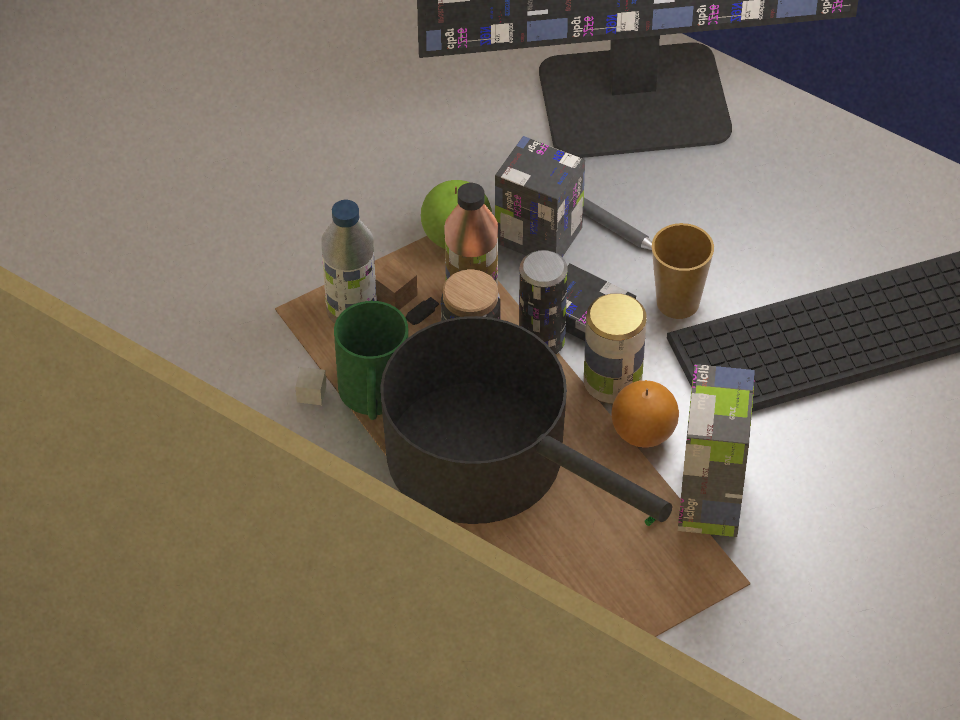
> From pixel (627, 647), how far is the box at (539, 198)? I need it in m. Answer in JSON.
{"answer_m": 0.97}
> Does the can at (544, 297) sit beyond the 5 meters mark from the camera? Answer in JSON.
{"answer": false}
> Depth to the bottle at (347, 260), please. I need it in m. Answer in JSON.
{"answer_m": 2.98}
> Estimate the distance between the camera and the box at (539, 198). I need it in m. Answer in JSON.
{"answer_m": 3.06}
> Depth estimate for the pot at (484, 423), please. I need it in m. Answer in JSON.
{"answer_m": 2.99}
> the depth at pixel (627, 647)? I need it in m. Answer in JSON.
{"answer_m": 2.18}
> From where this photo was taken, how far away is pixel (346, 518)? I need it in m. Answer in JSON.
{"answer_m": 2.32}
